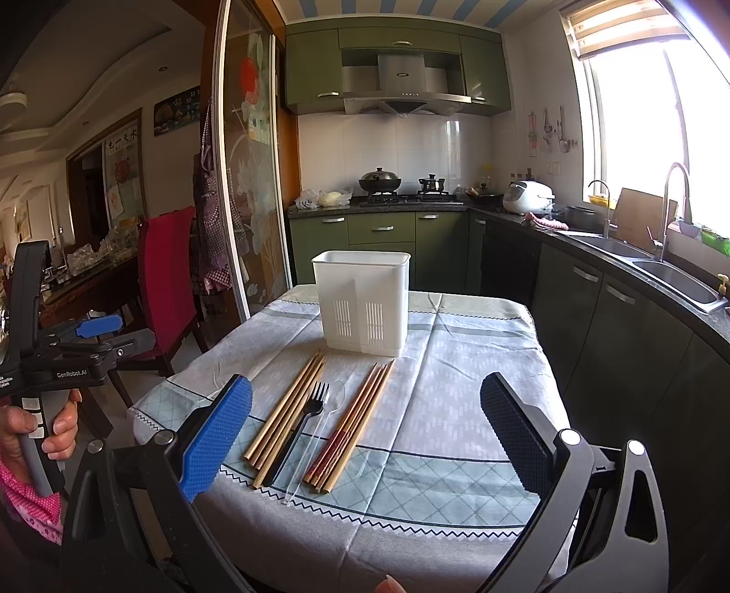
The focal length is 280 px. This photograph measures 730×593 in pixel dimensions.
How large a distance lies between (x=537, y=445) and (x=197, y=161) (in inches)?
61.44

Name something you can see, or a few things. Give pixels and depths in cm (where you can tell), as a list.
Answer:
- white caddy [363,307]: 42.5 cm
- pink patterned sleeve [23,497]
- tablecloth [456,392]: 36.0 cm

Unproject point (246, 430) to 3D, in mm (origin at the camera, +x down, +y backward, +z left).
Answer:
(168, -314, 151)

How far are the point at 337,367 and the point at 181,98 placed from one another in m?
3.033

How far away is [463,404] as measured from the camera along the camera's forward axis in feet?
1.115

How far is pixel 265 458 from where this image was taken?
0.892 ft

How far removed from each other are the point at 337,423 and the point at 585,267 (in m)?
0.958

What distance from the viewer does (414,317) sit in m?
0.569

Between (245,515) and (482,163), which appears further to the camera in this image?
(482,163)

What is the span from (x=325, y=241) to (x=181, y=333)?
1.141 metres

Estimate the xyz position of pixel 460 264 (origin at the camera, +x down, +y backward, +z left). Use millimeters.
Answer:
(-271, -2001, -730)

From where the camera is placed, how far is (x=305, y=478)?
0.248 m

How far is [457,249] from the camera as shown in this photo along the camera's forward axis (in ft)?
6.388

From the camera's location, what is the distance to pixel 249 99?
1.064m

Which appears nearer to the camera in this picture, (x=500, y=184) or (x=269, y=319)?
(x=269, y=319)

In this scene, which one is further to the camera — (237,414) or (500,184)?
(500,184)

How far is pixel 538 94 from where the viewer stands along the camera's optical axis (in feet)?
4.287

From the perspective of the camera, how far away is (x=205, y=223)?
1.173m
